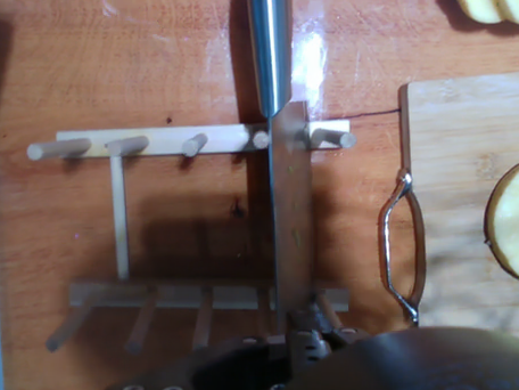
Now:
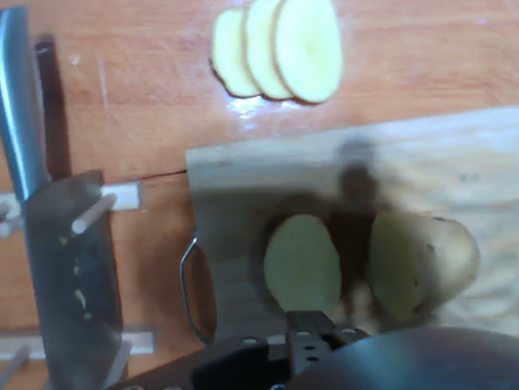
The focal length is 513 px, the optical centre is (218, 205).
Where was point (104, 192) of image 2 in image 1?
[311, 127]
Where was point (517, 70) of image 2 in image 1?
out of view
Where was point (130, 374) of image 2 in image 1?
hidden
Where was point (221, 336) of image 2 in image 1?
[426, 298]
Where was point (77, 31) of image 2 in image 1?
out of view
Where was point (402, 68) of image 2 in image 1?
out of view
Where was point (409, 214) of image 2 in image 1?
out of view
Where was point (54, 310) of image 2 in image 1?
[282, 245]
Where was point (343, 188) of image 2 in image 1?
out of view
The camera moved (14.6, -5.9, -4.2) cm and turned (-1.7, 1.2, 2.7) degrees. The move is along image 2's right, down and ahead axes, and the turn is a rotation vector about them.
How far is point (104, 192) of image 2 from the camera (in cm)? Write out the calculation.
In image 1: (311, 127)
Lens distortion: small
With the camera's turn undone = (311, 127) rotated by (1.7, -1.2, -2.7) degrees = (296, 108)
Parallax in x = 296 − 104 = 192 px
Pixels from centre = 296 − 218 = 78 px
Depth = (focal length × move right − pixels from centre × move ahead) / parallax = (513 × 14.6 − 78 × (-4.2)) / 192 = (7489.8 − (-327.6)) / 192 = 7817.4 / 192 = 40.7 cm
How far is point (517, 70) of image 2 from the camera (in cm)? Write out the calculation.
In image 1: out of view, so can't triangulate
Estimated depth ≈ 40.2 cm
